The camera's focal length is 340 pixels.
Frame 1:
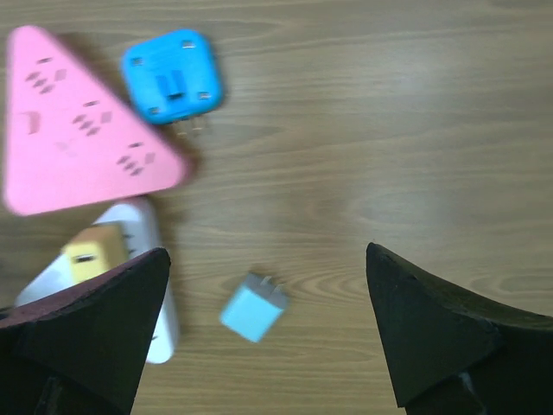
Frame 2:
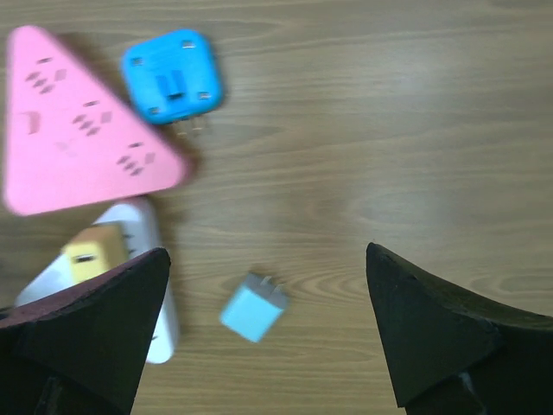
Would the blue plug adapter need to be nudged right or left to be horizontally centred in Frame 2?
Right.
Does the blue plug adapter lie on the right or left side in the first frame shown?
Left.
